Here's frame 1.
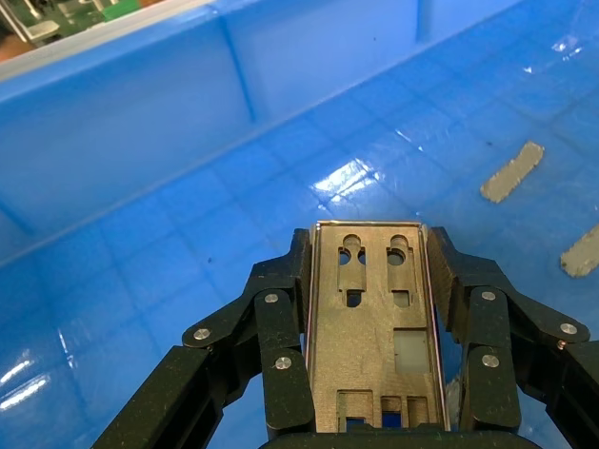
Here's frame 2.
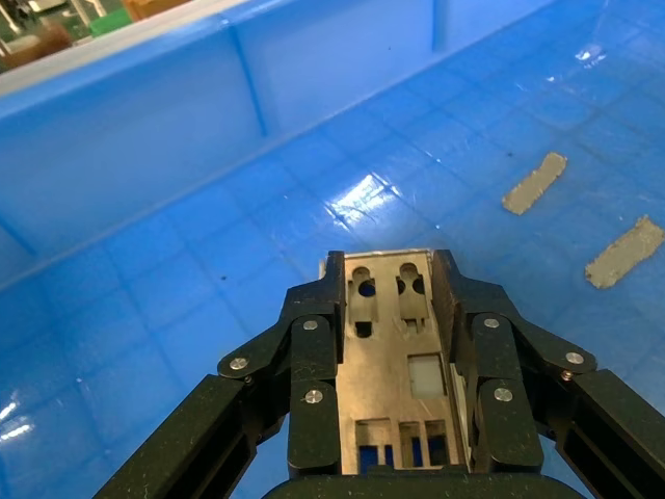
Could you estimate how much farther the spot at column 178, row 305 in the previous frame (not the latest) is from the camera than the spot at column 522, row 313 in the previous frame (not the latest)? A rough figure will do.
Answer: Around 8 cm.
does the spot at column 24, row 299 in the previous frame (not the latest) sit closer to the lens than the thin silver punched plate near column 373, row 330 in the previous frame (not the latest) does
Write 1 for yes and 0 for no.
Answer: 0
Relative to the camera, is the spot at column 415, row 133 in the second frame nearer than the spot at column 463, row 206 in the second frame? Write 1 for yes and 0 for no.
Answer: 0
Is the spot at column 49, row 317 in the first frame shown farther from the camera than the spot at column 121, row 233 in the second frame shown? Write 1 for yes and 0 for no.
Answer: 0
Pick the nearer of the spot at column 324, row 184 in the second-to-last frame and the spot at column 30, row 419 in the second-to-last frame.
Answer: The spot at column 30, row 419 in the second-to-last frame.
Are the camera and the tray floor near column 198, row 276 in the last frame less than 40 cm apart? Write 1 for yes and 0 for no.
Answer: 1
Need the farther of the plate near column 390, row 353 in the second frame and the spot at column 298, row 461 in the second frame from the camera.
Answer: The plate near column 390, row 353 in the second frame.
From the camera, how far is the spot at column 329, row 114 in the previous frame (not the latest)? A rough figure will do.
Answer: Around 25 cm.
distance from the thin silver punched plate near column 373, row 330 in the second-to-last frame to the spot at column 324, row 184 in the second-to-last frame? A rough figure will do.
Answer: Around 9 cm.
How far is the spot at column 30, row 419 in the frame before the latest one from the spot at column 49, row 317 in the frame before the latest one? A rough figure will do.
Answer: Around 4 cm.
